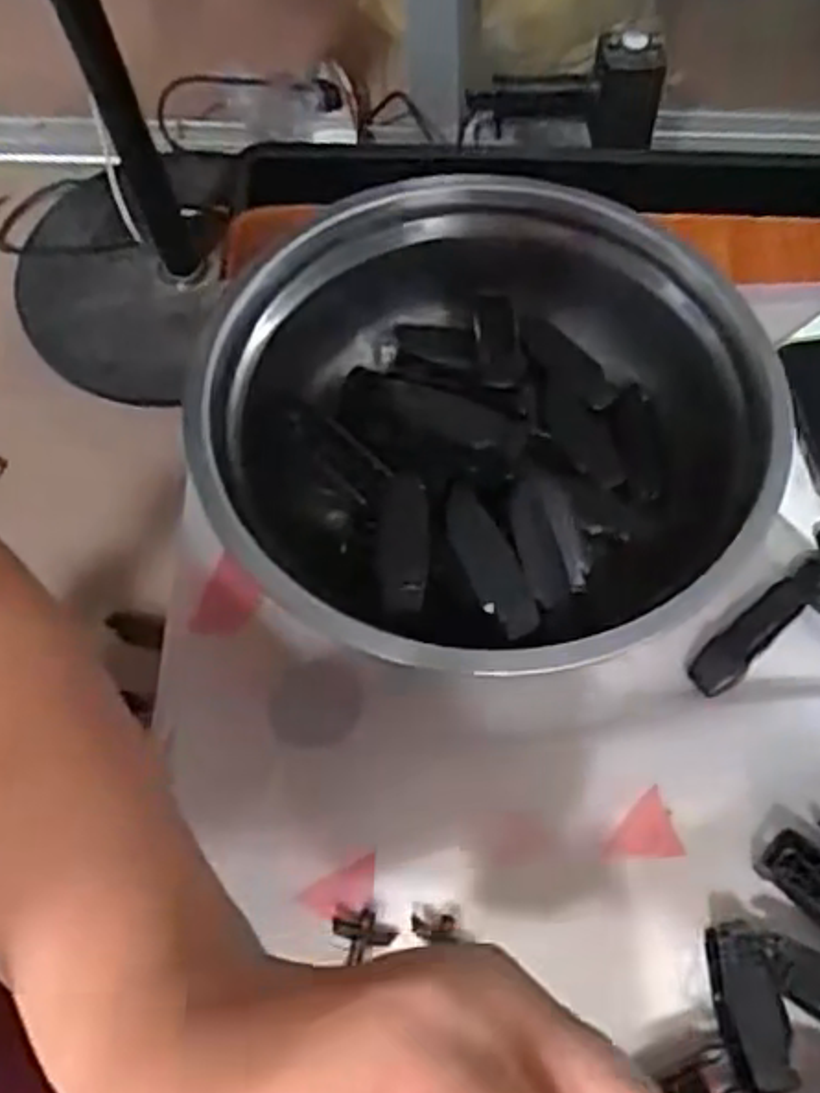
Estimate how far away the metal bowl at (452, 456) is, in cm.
38.4
